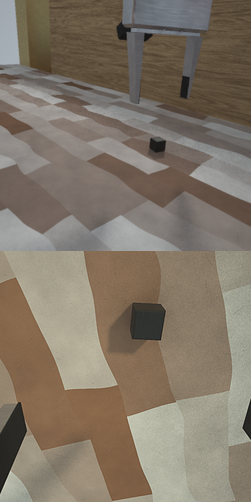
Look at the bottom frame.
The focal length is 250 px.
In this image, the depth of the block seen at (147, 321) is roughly 17.5 cm.
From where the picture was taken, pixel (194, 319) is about 20.0 cm away.
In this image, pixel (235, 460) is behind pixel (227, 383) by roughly 4.7 cm.
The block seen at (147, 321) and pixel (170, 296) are 3.1 cm apart.
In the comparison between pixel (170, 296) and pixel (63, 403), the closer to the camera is pixel (170, 296).
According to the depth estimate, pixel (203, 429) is 25.4 cm from the camera.
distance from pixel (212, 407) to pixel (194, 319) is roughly 8.7 cm
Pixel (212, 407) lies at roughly 24.1 cm from the camera.
